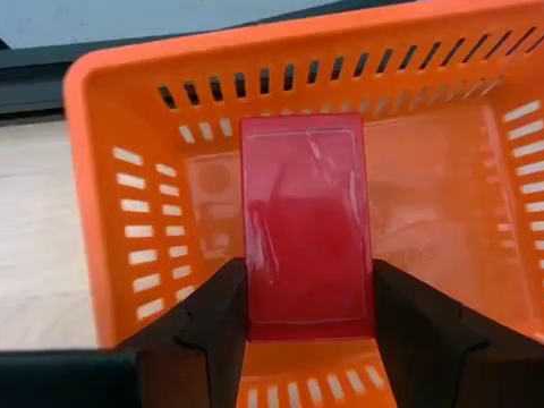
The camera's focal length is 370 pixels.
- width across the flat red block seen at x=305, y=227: 32 mm
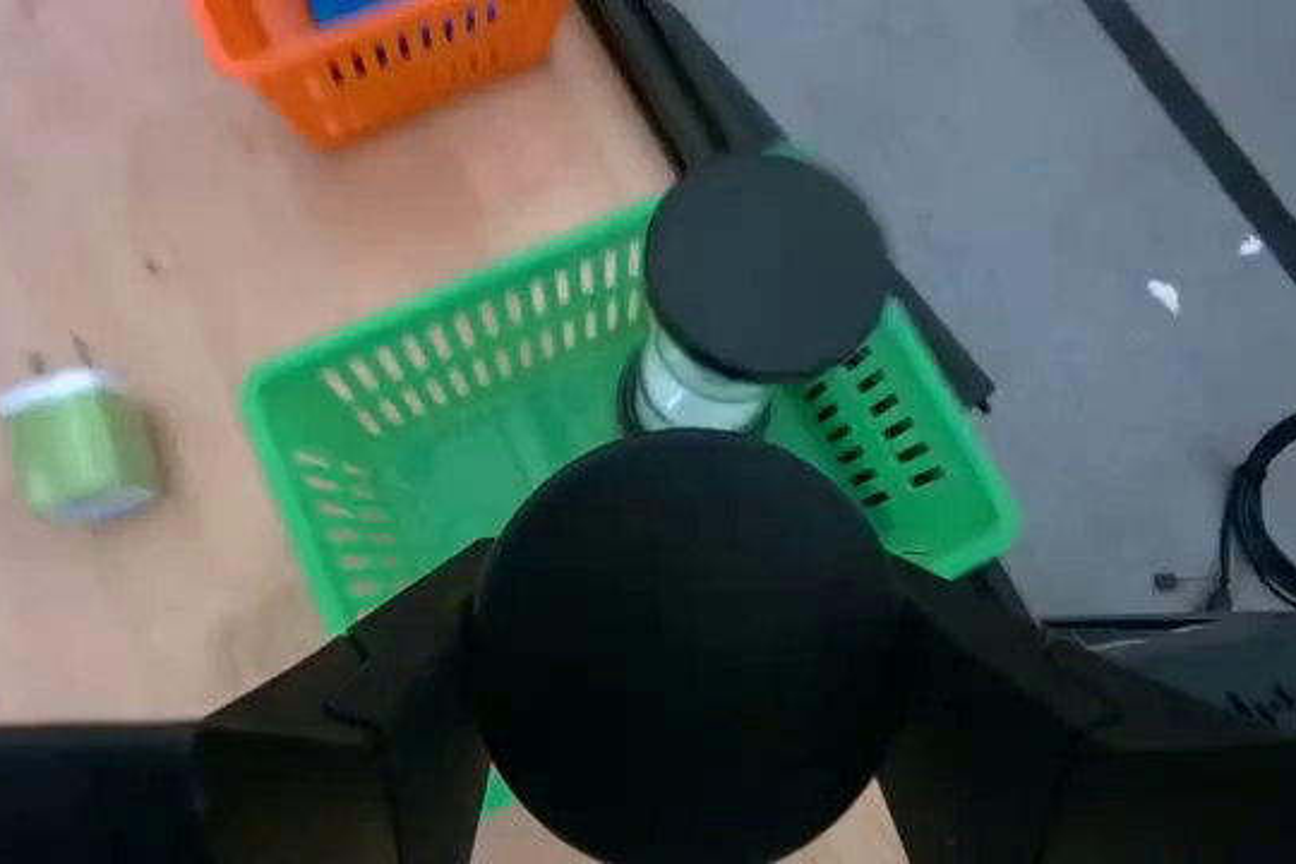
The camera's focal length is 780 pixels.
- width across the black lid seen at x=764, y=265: 45 mm
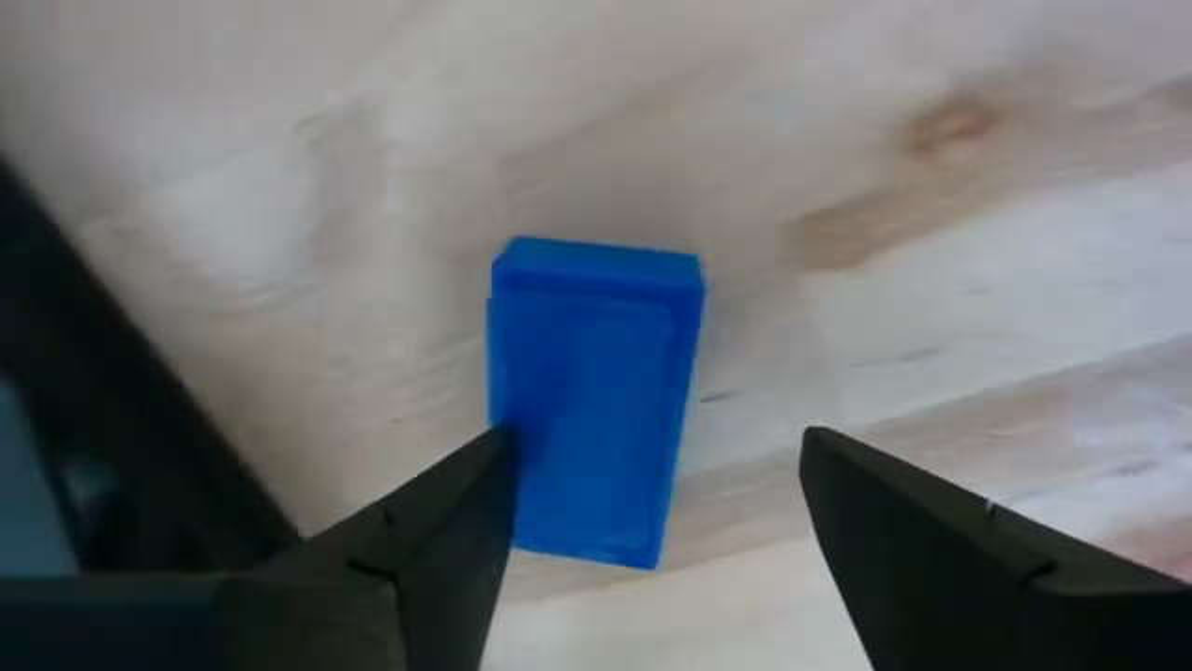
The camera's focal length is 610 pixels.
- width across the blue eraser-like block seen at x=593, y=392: 35 mm
